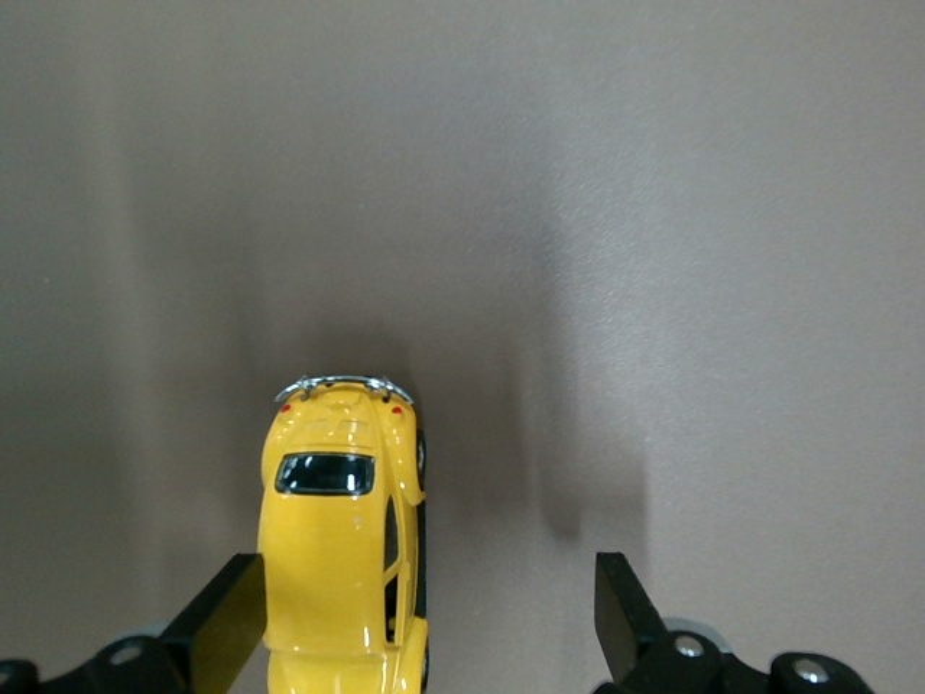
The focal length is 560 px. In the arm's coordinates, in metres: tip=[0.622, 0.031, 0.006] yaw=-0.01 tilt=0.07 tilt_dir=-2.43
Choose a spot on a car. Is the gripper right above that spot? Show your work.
Car: pixel (343, 542)
Going straight down, the gripper lands at: (437, 540)
Error right in the image ≈ -0.021 m
Error up in the image ≈ 0.016 m
Image right, in the arm's axes = (cos(yaw), sin(yaw)) = (cos(-0.01), sin(-0.01)) = (1.000, -0.010)
Image up, in the arm's axes = (-sin(yaw), cos(yaw)) = (0.010, 1.000)
Move = error right × image right + error up × image up = -0.021 × (1.000, -0.010) + 0.016 × (0.010, 1.000) = (-0.021, 0.016) m
New position = tip + move = (0.622, 0.031) + (-0.021, 0.016) = (0.601, 0.047) m
Distance to move = √((-0.021)² + 0.016²) = 0.026 m
Lined up (within 0.02 m)? 0.026 ≥ 0.02, so no
